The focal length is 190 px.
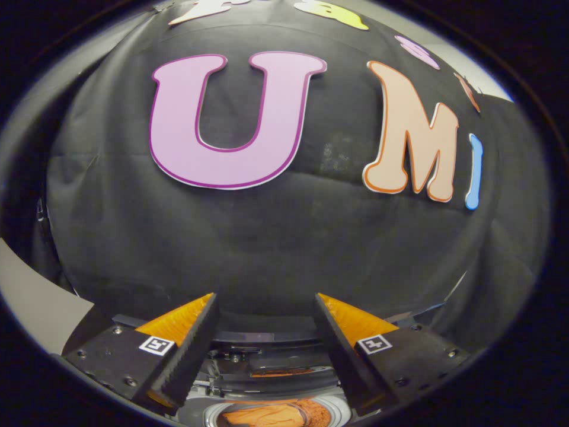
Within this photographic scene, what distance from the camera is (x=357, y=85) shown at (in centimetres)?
24.0

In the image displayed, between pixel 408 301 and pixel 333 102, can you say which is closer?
pixel 333 102

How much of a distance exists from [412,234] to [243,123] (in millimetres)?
418

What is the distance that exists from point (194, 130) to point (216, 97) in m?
0.07

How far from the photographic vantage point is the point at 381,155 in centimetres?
26.9

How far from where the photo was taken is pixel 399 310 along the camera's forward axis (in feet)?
1.53

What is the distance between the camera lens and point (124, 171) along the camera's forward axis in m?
0.26

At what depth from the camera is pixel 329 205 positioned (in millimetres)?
316

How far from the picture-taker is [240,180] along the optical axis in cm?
28.6

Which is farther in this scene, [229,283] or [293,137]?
[229,283]

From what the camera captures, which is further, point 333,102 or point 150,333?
point 333,102

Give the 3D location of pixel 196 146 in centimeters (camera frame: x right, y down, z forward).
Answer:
(-13.4, -12.0, 26.3)

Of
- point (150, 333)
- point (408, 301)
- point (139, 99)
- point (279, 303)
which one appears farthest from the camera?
point (408, 301)

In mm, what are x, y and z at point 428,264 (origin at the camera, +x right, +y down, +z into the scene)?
(409, 155, 418)

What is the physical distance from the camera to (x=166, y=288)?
0.36m

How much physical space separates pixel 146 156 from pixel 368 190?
1.288 ft

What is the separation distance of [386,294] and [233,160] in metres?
0.50

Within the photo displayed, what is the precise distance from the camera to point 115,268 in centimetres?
32.4

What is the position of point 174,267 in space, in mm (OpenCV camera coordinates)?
(-226, 126, 342)

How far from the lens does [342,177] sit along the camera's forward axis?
300 mm

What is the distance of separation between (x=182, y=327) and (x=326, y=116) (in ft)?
1.08

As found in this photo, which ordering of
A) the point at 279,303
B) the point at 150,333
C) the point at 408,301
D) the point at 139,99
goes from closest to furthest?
the point at 150,333 → the point at 139,99 → the point at 279,303 → the point at 408,301

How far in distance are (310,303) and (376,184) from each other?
31.9 cm
